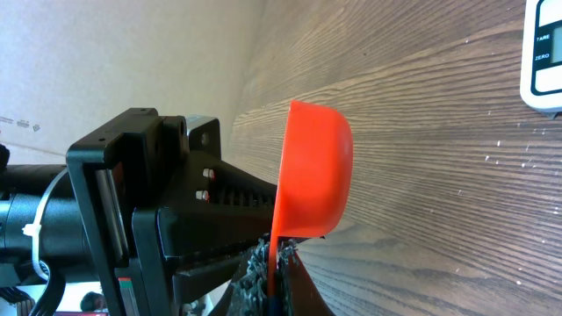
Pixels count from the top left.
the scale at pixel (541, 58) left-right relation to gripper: Right
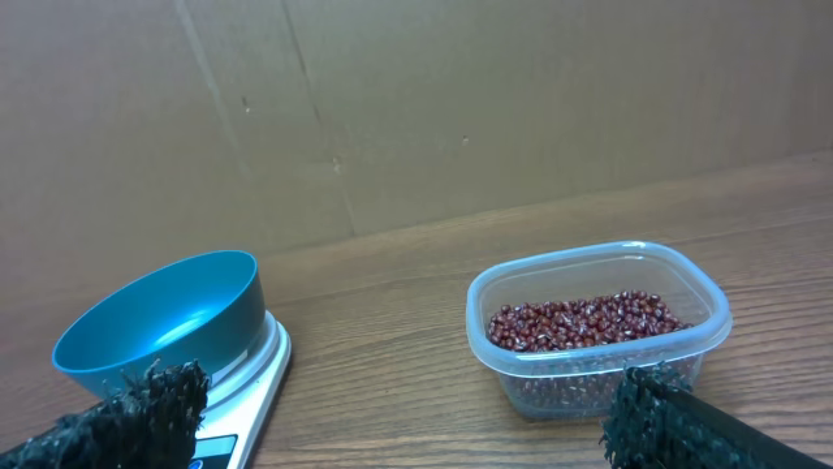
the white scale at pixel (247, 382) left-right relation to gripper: Left
